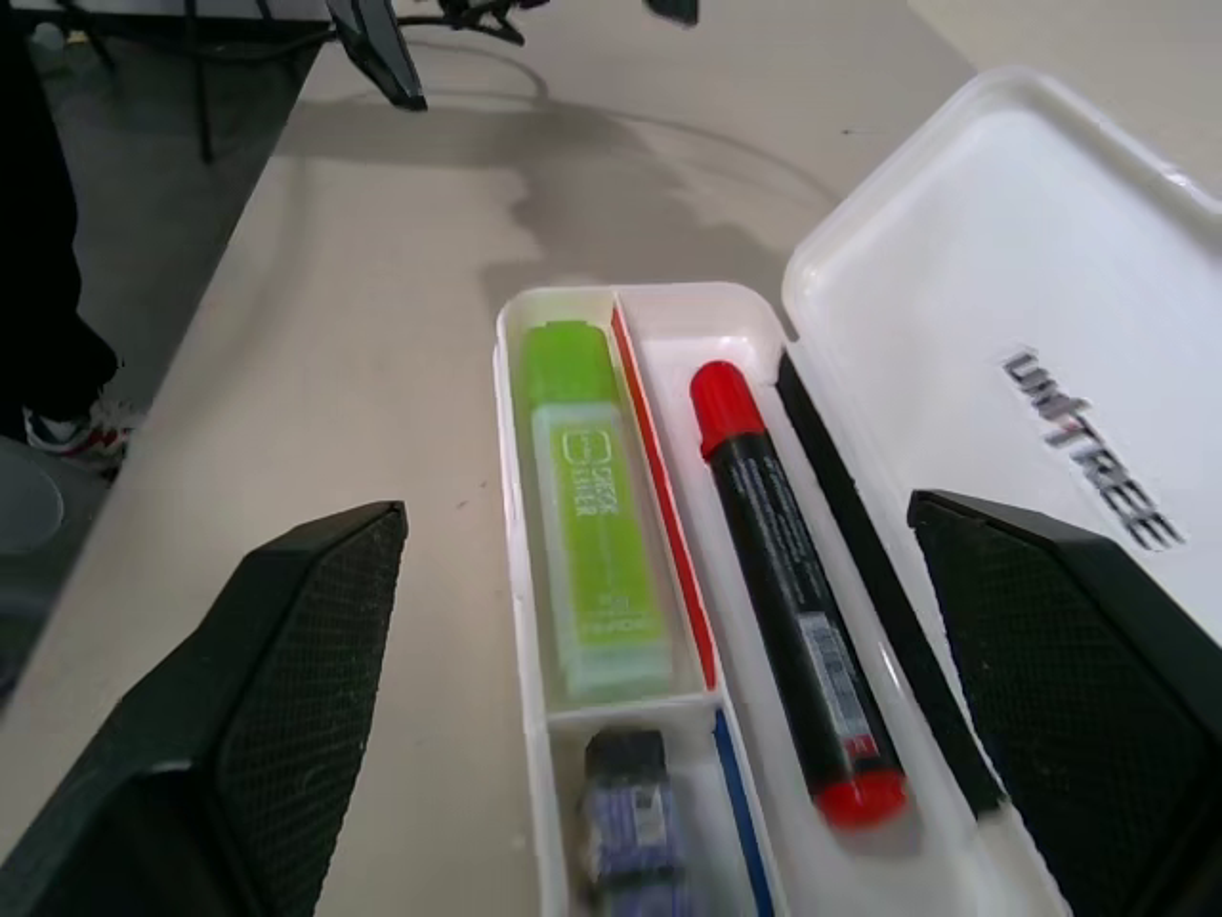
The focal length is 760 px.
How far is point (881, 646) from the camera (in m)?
0.179
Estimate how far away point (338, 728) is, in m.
0.076
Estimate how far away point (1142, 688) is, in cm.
6.1
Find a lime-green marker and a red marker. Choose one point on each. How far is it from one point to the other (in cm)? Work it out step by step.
Lime-green marker: pixel (598, 507), depth ~ 19.2 cm
Red marker: pixel (783, 583), depth ~ 17.6 cm
Offset in the image plane ~ 4.7 cm
Depth offset = 19.2 - 17.6 = 1.6 cm
Distance = sqrt(offset in the image plane**2 + depth offset**2) = sqrt(4.7**2 + 1.6**2) = 5.0 cm
